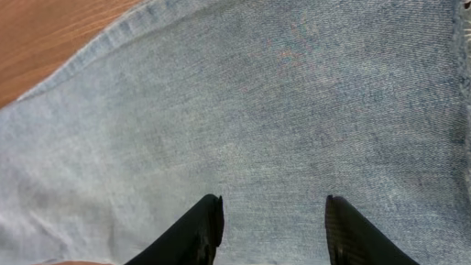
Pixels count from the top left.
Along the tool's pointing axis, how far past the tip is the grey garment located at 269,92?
0.071 metres

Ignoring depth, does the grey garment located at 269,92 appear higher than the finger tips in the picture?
yes

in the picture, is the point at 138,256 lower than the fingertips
yes

